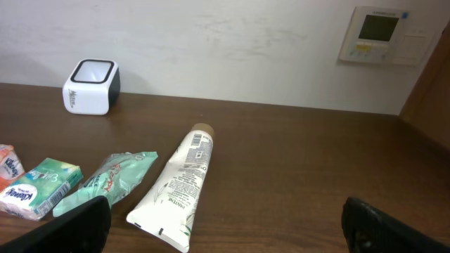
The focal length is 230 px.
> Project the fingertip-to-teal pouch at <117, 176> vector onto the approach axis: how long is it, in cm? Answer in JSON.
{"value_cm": 16.0}
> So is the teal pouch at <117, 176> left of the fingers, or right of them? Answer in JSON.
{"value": "left"}
